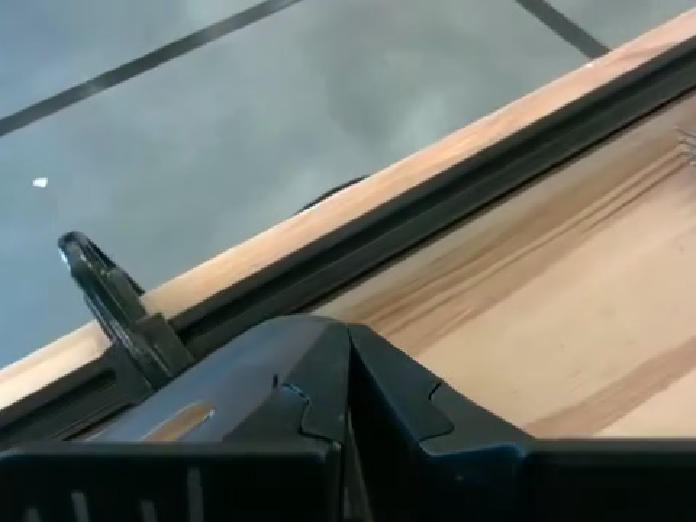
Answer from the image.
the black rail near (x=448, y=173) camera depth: 21.4 cm
